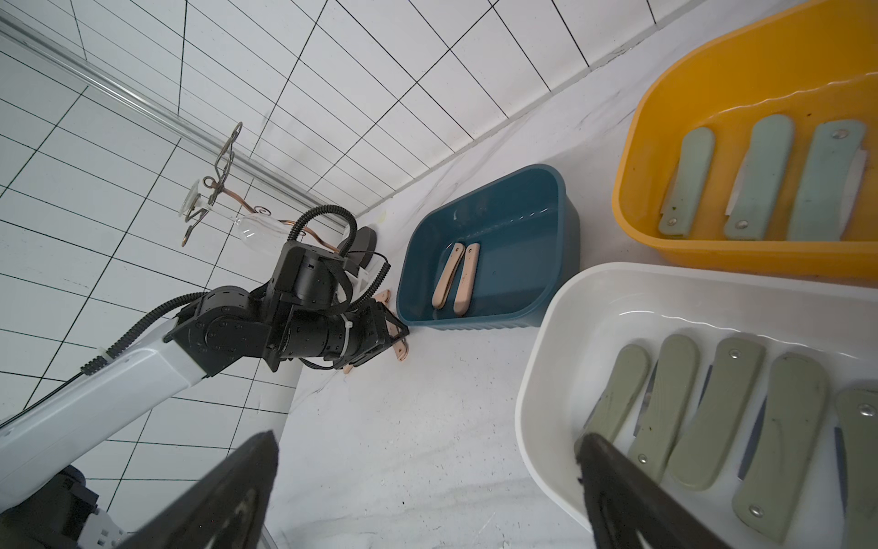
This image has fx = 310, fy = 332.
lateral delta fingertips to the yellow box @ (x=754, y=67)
24.7 centimetres to the right
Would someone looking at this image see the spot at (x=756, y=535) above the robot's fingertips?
no
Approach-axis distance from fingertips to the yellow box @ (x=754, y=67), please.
21.3 centimetres
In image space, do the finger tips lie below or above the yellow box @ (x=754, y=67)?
below
